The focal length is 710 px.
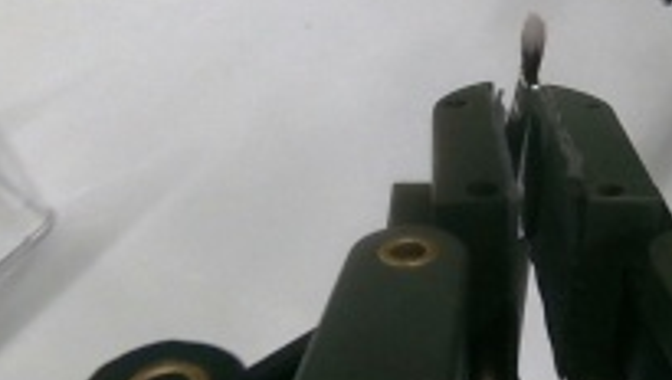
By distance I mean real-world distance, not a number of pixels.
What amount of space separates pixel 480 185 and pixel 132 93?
22.9 centimetres

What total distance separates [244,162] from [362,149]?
1.76 inches

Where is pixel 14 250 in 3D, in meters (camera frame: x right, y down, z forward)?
(-0.104, 0.020, 0.258)

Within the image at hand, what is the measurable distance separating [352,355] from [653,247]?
3.7cm

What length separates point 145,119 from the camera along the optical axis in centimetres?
29.0

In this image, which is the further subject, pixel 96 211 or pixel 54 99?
pixel 54 99

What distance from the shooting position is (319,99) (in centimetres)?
29.6

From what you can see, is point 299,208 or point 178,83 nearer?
point 299,208

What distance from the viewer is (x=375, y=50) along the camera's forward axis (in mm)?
311

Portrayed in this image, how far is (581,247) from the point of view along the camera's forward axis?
84mm

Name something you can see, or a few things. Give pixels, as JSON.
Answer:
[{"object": "rod", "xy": [529, 40]}]

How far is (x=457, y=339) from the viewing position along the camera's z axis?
0.066 metres

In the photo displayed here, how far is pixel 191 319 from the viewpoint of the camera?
0.247m

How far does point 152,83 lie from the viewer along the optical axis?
299 mm

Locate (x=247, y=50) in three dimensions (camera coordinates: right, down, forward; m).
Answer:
(-0.035, -0.058, 0.309)

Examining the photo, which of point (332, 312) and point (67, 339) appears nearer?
point (332, 312)

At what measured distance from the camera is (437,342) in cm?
6.6

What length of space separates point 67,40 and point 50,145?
5.1 cm
